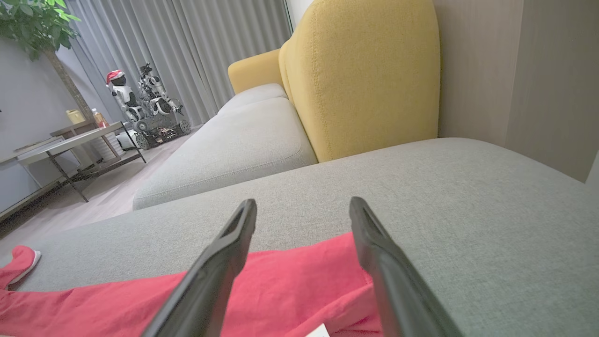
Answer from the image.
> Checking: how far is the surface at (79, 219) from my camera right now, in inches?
I'd estimate 59.5 inches.
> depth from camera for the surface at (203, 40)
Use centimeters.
Looks like 311.2 centimeters.
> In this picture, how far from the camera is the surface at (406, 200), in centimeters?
Around 28.5 centimeters.
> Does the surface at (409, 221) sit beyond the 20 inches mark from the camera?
No.
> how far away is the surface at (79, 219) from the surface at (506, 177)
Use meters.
They're about 2.152 meters apart.
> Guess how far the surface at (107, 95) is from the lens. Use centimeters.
Close to 328.1 centimeters.
